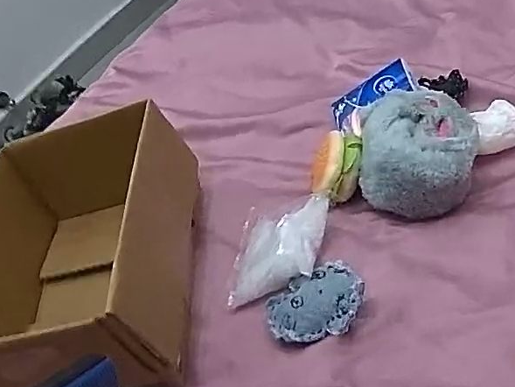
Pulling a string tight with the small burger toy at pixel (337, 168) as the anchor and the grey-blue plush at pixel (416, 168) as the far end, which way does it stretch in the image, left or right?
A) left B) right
B
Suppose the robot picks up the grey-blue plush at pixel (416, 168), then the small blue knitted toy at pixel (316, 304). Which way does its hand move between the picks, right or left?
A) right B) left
B
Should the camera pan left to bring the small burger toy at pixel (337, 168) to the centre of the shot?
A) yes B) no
B
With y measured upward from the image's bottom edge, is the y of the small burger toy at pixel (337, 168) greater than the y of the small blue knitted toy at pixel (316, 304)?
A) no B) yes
B
